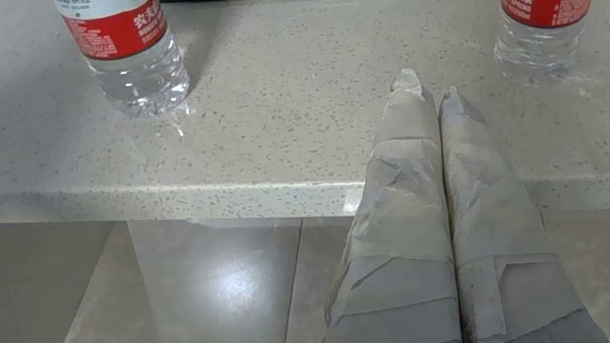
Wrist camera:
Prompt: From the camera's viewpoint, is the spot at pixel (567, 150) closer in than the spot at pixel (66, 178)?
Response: yes

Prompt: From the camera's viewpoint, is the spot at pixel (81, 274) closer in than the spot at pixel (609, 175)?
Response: no

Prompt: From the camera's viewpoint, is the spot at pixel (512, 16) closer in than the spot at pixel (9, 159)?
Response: yes

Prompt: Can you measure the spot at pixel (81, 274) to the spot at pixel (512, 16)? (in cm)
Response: ~131.4 cm

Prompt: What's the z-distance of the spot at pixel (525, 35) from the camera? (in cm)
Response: ~34.1 cm

